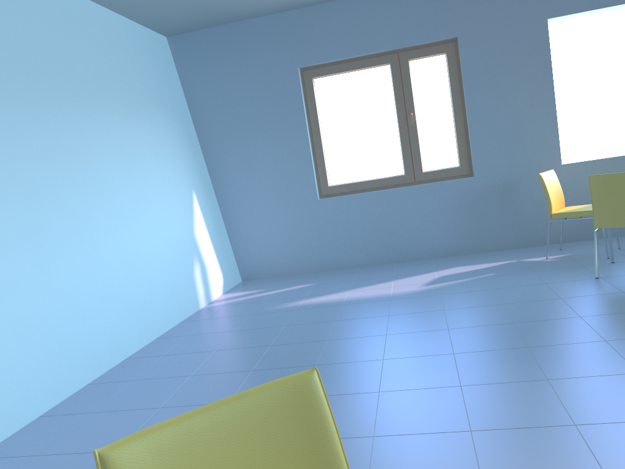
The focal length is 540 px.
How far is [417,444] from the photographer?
191 cm

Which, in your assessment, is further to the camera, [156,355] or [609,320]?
[156,355]

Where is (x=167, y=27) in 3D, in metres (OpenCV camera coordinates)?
(-1.33, -1.91, 4.98)

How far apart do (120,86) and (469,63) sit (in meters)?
2.99

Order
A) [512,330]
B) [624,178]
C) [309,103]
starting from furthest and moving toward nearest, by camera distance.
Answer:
1. [309,103]
2. [624,178]
3. [512,330]

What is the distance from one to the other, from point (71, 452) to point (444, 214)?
3.76 metres

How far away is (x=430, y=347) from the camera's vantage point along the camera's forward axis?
2.84 m

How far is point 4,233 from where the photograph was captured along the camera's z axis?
8.73 feet

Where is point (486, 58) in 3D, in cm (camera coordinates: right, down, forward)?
(155, -157, 482)

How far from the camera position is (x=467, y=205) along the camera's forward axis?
16.5 ft

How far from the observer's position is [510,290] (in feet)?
12.0

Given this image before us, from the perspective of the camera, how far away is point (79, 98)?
11.7 feet

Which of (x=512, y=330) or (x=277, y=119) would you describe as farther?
(x=277, y=119)

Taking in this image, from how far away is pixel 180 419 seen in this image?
2.52 ft

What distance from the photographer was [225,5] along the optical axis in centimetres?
464

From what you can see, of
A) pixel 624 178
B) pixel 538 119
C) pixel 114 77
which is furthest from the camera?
pixel 538 119

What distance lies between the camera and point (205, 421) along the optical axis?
0.77 metres

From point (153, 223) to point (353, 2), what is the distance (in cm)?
272

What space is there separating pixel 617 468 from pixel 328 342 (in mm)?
1765

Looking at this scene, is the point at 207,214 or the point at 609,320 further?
the point at 207,214

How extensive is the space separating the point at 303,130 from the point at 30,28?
253cm

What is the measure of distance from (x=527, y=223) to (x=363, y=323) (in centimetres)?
233

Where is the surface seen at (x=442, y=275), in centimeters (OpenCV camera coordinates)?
(107, 33, 443)
